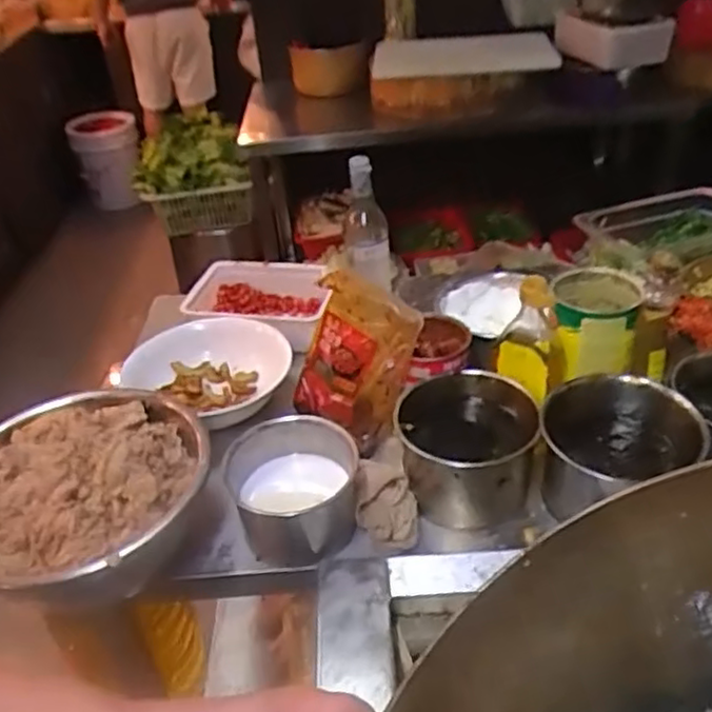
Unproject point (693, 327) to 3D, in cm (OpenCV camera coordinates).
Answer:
(40.7, -3.5, 86.2)

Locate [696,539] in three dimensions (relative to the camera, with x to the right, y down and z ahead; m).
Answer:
(0.176, 0.095, 0.370)

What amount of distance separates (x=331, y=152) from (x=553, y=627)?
145.0 centimetres

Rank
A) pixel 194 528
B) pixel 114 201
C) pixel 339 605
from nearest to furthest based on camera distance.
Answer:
pixel 339 605, pixel 194 528, pixel 114 201

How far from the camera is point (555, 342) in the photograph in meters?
0.785

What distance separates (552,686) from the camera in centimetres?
39.0

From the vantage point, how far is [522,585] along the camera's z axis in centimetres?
36.1

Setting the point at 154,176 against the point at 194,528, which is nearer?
the point at 194,528

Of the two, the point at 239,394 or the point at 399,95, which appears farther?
the point at 399,95

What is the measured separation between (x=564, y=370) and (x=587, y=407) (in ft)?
0.155

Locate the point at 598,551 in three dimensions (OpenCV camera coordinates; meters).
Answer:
(0.124, 0.100, 0.364)

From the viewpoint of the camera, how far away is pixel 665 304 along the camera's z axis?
0.810m

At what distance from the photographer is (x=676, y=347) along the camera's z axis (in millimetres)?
841

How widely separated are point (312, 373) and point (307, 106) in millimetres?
1178

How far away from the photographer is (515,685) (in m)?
0.382

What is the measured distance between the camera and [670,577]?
0.379 m

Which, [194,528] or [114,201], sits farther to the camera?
[114,201]

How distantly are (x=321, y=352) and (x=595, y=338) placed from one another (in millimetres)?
316

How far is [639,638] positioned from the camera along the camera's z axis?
0.392 metres

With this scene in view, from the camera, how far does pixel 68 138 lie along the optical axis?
244.1cm

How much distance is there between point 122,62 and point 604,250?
1.831 meters

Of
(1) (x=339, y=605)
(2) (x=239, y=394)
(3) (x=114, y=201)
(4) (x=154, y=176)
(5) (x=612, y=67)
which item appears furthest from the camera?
(3) (x=114, y=201)

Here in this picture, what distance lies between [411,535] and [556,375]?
0.802 feet
